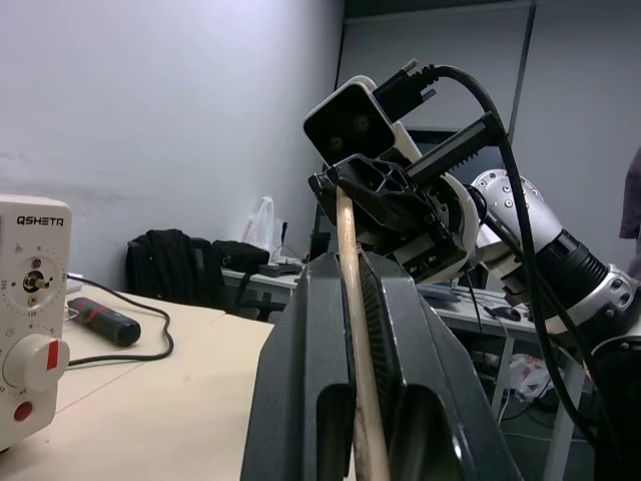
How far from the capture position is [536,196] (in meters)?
0.290

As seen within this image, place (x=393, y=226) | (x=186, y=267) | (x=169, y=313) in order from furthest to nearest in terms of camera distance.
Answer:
(x=186, y=267) → (x=169, y=313) → (x=393, y=226)

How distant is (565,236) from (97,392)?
449mm

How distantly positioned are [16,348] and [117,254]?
79.5cm

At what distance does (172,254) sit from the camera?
1162 millimetres

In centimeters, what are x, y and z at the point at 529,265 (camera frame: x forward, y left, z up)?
(22.9, -12.4, -1.3)

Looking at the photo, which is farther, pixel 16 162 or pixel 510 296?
pixel 16 162

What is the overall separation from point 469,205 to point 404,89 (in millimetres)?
75

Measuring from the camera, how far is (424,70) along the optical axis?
0.212 meters

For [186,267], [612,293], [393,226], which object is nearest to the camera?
[393,226]

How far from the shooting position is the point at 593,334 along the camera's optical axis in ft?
0.919

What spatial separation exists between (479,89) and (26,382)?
335 millimetres

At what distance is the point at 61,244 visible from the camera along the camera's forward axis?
10.92 inches

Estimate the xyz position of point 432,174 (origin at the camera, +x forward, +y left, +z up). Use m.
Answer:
(0.192, -0.056, 0.033)

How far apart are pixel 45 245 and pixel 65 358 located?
0.086 metres

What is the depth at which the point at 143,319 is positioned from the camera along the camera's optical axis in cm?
64.8

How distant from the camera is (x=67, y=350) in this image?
0.289 meters

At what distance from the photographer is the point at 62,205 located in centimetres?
27.1

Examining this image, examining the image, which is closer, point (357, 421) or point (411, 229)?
point (357, 421)

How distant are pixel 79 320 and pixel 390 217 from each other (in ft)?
1.868

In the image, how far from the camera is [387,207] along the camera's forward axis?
0.151 meters

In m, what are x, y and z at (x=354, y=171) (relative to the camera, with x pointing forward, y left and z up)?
(0.139, -0.013, 0.025)

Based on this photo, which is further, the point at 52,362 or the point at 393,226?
the point at 52,362
